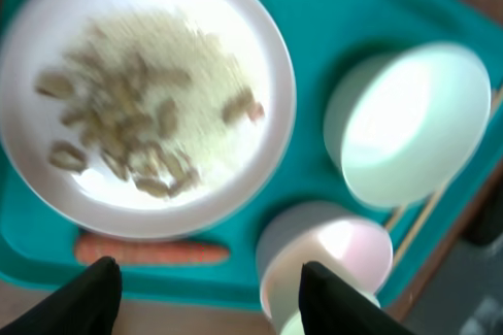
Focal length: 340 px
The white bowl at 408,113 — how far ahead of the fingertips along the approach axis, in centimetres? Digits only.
19.4
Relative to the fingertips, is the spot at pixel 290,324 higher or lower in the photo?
lower
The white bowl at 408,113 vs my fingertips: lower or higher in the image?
higher
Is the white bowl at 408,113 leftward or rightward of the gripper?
right
